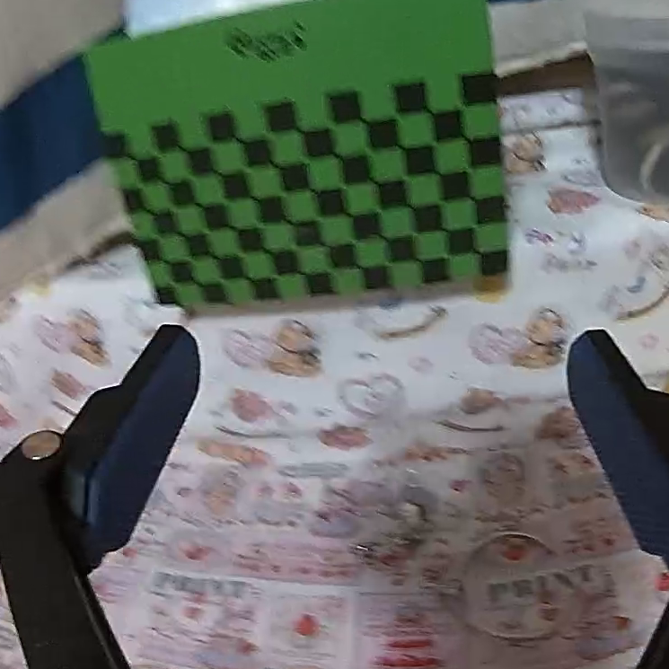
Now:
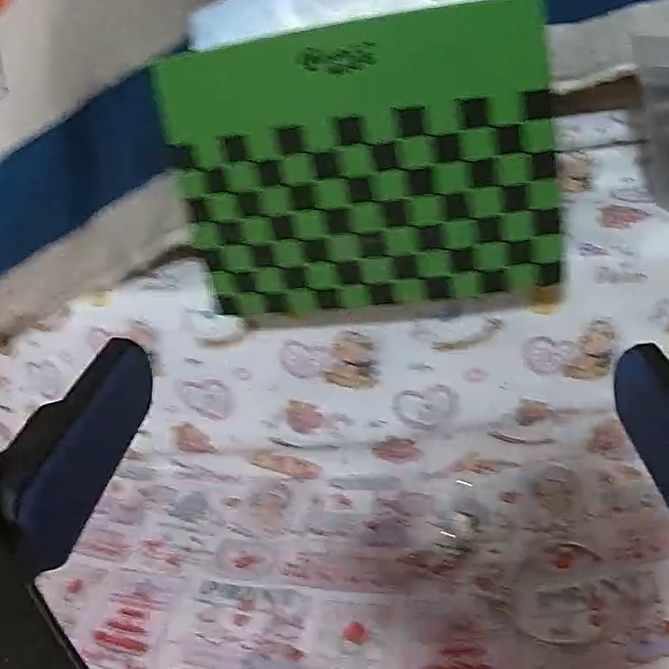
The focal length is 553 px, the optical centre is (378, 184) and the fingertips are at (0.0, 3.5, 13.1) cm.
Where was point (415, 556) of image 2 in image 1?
[364, 547]
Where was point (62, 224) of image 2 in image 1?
[5, 213]
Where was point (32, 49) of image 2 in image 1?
out of view
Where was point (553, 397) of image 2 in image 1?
[501, 385]
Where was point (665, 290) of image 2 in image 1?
[617, 278]
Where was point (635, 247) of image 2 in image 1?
[585, 233]
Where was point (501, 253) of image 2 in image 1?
[441, 242]
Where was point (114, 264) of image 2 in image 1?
[57, 253]
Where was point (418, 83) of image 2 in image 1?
[352, 66]
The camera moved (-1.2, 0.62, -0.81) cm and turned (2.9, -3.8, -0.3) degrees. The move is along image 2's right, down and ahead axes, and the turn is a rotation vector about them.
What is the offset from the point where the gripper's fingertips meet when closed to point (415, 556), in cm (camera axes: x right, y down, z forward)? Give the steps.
In image 1: (364, 547)
Lens distortion: too large to triangulate
Depth ≈ 24.8 cm
Right of the camera ≈ 2.0 cm
Down from the camera ≈ 20.0 cm
Offset = (right, down, depth) - fingertips = (2.0, 20.0, 24.8) - (0.0, 3.5, 13.1) = (2.0, 16.5, 11.7) cm
Is that point where the fingertips would close? no
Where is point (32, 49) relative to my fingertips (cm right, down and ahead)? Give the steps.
In image 1: out of view, so can't triangulate
Depth ≈ 25.1 cm
Right of the camera ≈ -18.8 cm
Down from the camera ≈ -7.3 cm
Offset = (right, down, depth) - fingertips = (-18.8, -7.3, 25.1) - (0.0, 3.5, 13.1) = (-18.8, -10.8, 12.0) cm
Is that point where the fingertips would close? no
